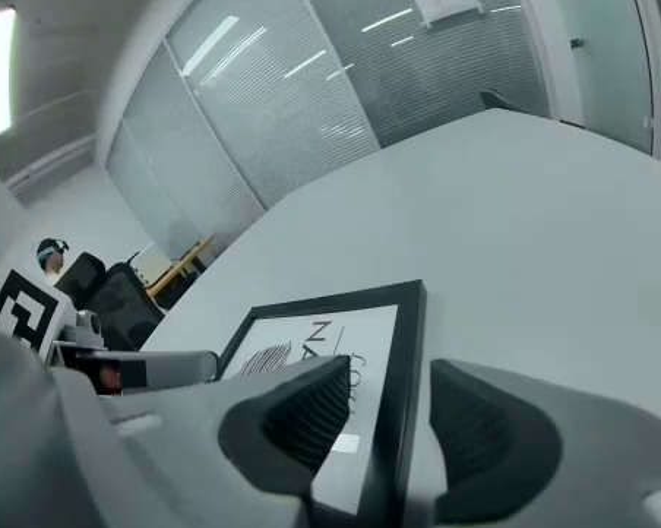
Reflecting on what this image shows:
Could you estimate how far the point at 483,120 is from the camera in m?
0.466

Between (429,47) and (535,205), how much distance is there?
1.279 meters

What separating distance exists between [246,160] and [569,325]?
1.902 meters

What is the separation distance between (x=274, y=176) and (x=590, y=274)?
1778 millimetres

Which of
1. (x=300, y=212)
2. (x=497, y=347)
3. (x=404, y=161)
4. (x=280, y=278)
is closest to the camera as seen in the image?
(x=497, y=347)

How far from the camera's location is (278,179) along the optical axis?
162.4 cm

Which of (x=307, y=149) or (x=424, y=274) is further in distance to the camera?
(x=307, y=149)

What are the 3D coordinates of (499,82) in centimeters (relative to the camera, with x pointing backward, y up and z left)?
(-74.4, 99.8, -86.0)

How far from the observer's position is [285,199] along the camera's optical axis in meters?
0.959

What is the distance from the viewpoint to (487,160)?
0.273 meters

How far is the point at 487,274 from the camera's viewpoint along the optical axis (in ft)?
0.454

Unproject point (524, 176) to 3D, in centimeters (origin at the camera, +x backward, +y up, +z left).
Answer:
(-19.2, 10.8, -23.2)

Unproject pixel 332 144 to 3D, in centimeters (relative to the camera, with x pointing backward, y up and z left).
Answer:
(-131.8, 76.4, 1.0)

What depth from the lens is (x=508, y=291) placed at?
118 mm

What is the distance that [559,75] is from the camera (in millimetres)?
973

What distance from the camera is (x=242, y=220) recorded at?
202.8cm

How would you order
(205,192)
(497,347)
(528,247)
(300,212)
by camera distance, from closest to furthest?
1. (497,347)
2. (528,247)
3. (300,212)
4. (205,192)

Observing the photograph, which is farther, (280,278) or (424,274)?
(280,278)

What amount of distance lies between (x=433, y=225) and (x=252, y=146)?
1.673 metres

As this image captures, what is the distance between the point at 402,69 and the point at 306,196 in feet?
3.084

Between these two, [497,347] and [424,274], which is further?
[424,274]

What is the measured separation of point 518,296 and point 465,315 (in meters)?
0.038

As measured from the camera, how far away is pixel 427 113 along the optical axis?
101.0cm
